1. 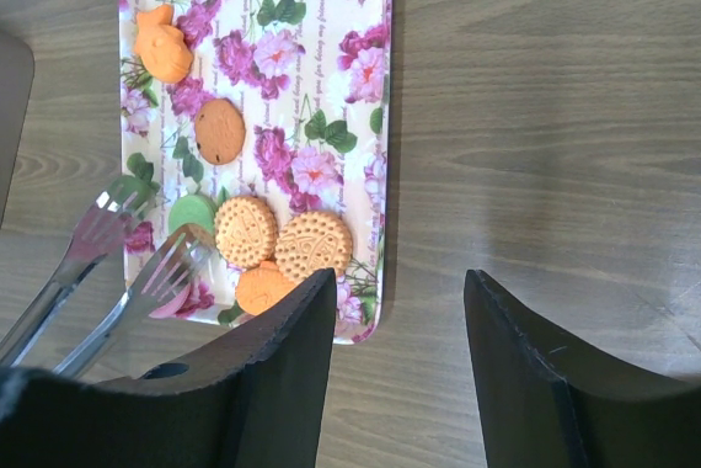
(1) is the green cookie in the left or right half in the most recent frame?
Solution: left
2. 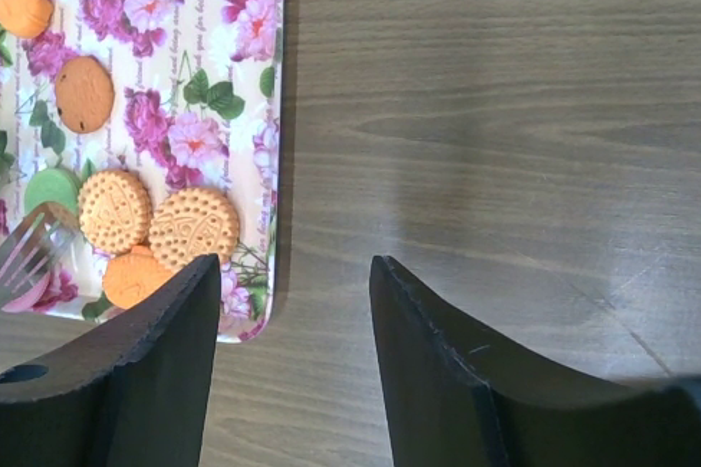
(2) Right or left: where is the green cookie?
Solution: left
